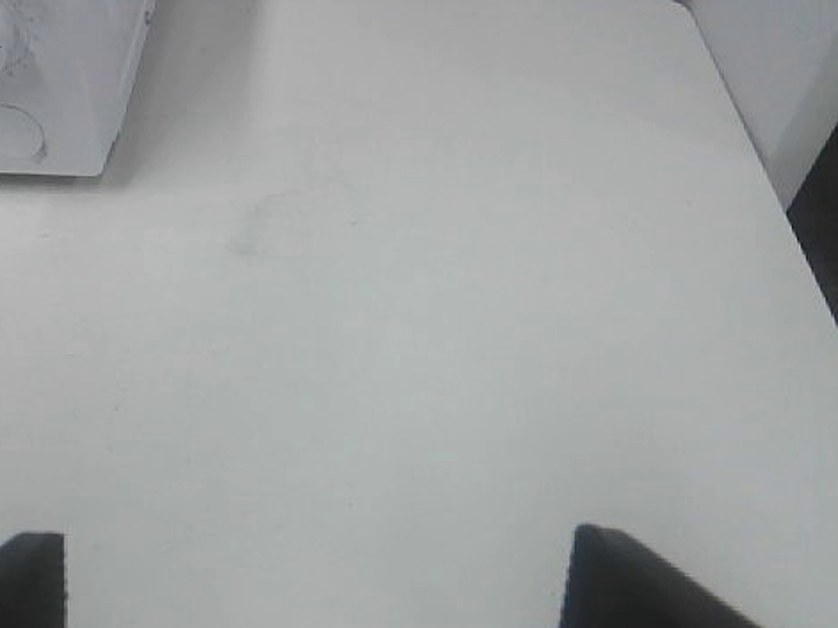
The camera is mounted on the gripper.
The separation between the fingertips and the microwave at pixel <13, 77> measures 40.7 cm.
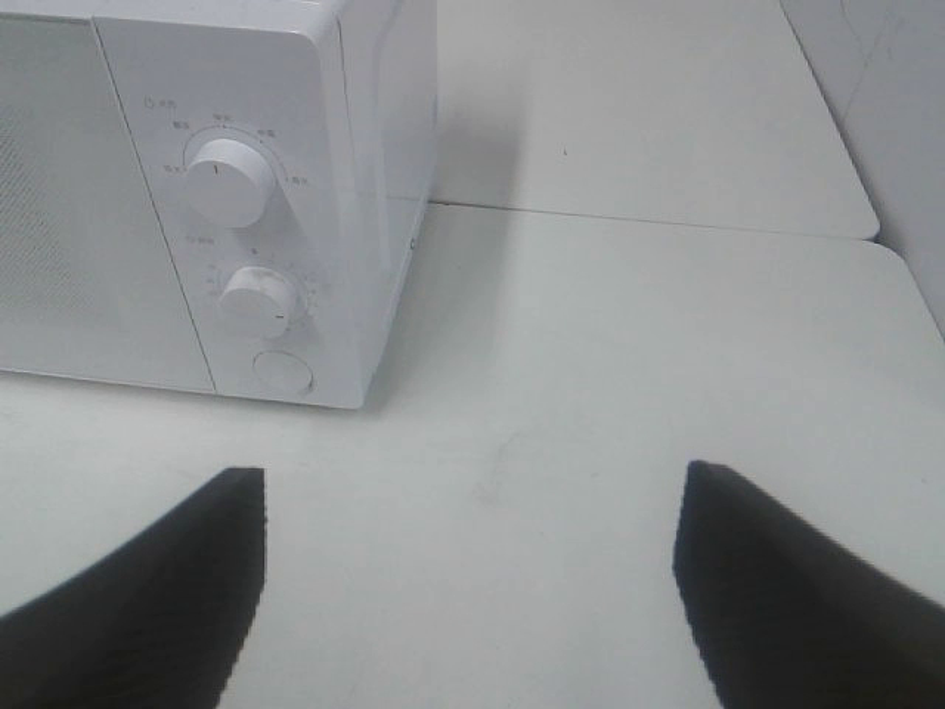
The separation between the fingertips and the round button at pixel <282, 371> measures 32.8 cm.
